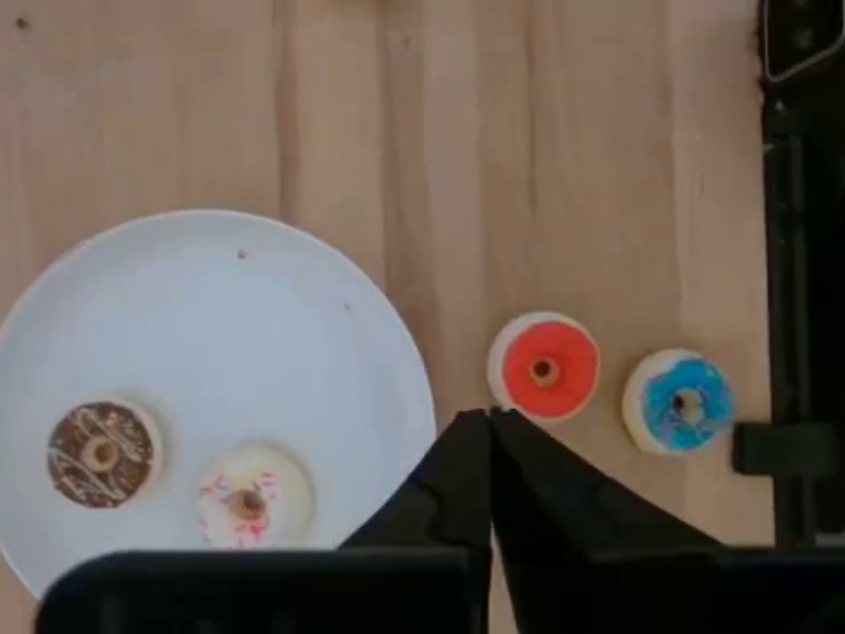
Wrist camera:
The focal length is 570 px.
Hey, how wide's the tiny brown donut at (104, 442)?
Measured across, the tiny brown donut at (104, 442) comes to 4.9 cm.
please estimate depth for the white plate
From the look of it, the white plate is 25.6 cm from the camera.
